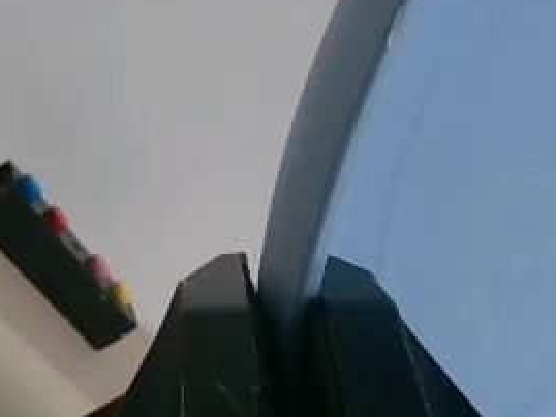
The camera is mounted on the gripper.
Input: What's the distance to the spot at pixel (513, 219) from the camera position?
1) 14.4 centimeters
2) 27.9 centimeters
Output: 1
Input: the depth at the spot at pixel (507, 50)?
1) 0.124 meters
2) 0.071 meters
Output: 1
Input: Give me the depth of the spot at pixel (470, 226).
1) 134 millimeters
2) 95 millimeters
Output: 1
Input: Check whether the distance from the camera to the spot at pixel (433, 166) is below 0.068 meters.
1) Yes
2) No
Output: 2
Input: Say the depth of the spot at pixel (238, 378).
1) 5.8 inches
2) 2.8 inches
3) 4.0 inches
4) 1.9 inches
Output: 2
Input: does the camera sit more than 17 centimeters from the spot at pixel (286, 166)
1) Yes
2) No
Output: 2
